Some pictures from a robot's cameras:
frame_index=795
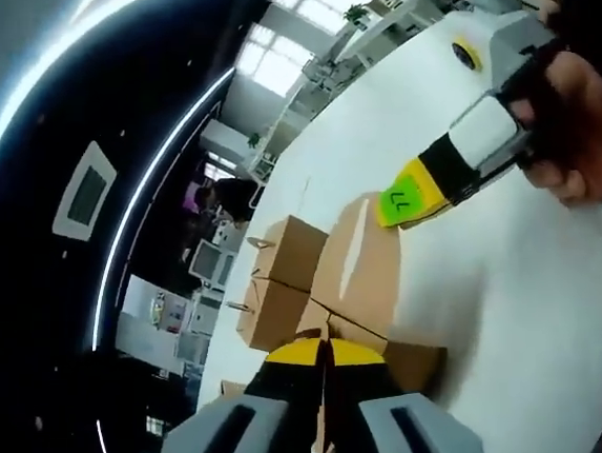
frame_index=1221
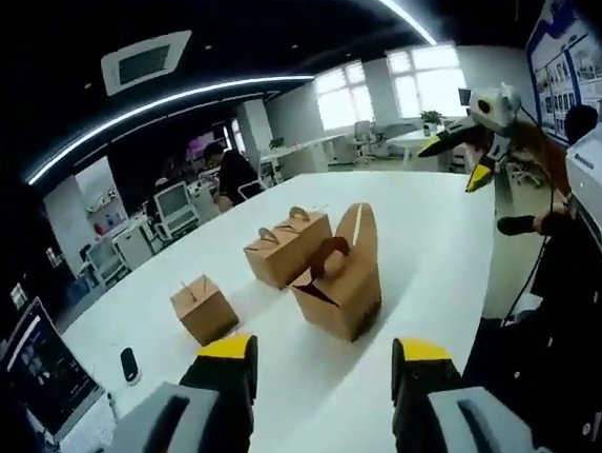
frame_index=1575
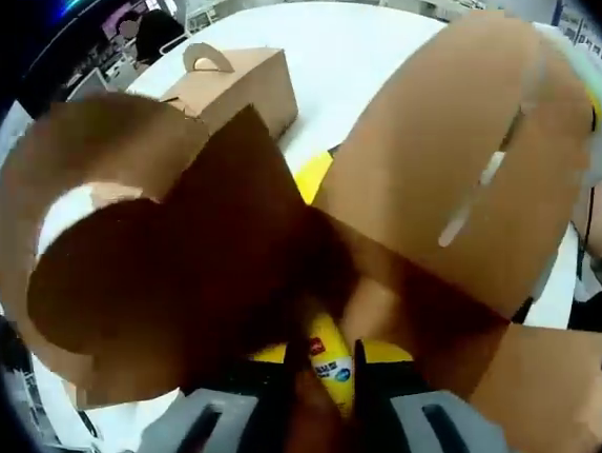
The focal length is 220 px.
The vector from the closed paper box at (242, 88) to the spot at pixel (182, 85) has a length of 0.061 metres.
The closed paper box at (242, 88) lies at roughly 0.139 metres from the camera.
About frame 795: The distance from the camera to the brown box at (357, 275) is 0.119 metres.
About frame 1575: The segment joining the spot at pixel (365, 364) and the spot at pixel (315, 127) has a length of 0.201 metres.
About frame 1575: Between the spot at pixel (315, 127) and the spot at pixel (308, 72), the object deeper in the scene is the spot at pixel (308, 72).
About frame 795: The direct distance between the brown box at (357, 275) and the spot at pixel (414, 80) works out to 0.427 metres.
